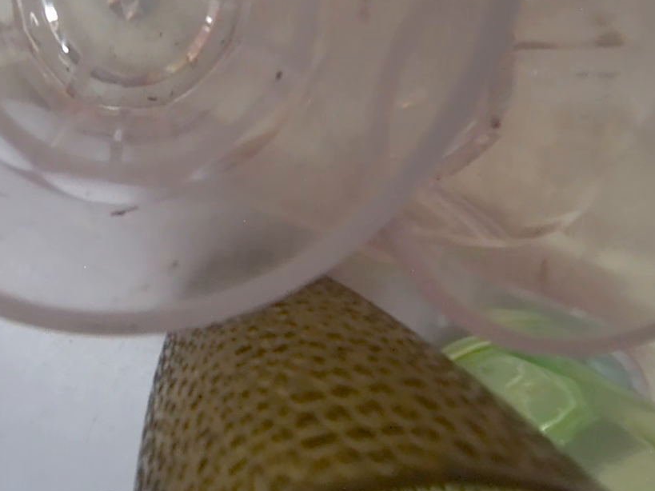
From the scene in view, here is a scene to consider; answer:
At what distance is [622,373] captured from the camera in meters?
0.21

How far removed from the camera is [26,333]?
14.6 centimetres

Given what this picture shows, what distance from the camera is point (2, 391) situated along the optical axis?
15.0 centimetres

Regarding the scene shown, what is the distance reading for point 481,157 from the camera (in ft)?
0.56

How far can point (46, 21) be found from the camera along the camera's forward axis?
121 millimetres

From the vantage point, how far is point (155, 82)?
0.14 metres

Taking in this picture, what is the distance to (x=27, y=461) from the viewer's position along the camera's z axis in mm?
161

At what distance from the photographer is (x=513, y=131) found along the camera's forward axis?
169mm

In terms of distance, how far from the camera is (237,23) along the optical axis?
136 millimetres
